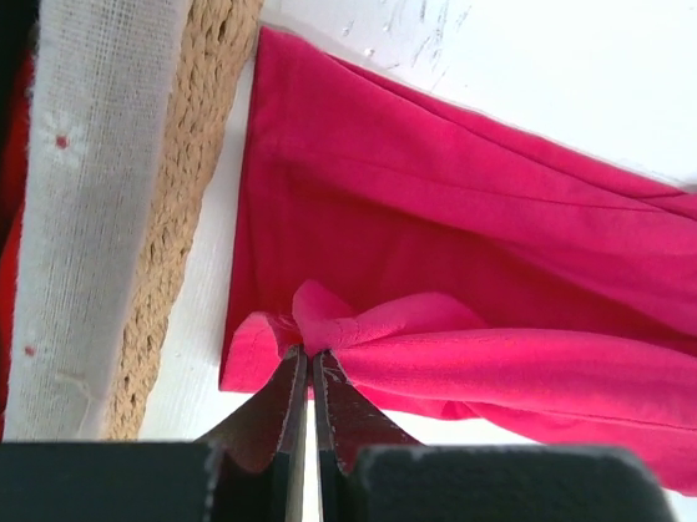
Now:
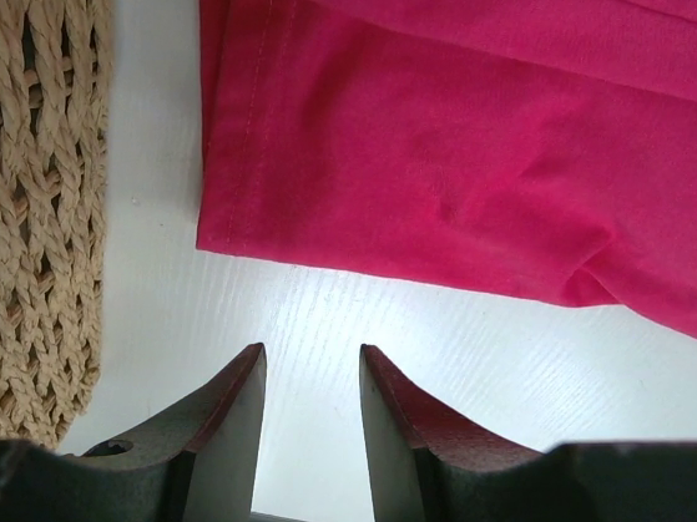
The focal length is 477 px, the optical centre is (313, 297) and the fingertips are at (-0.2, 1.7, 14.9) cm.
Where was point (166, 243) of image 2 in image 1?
[193, 379]
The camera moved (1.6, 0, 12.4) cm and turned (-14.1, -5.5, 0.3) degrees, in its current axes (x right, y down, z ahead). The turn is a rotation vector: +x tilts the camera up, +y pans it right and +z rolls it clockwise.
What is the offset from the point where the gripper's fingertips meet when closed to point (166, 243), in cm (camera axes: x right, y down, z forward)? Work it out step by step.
Same point in image 1: (193, 379)
Lens distortion: small
Without the rotation = (193, 379) rotated by (14.1, 5.5, -0.3) degrees = (242, 261)
Parallax in x = 242 - 166 = 76 px
Pixels from centre = 242 - 313 = -71 px
Depth = (focal length · move right - pixels from centre · move ahead) / parallax = (477 · 1.6 - (-71) · 12.4) / 76 = (763.2 - (-880.4)) / 76 = 1643.6 / 76 = 21.6 cm
Right of the camera = (x - centre x) · depth / focal length = (166 - 313) · 21.6 / 477 = -6.7 cm
Down from the camera = (y - centre y) · depth / focal length = (243 - 297) · 21.6 / 477 = -2.4 cm
Offset = (right, down, depth) - fingertips = (-6.7, -2.4, 21.6) - (-0.2, 1.7, 14.9) = (-6.5, -4.1, 6.7) cm
If I closed now, would that point be between the fingertips? no
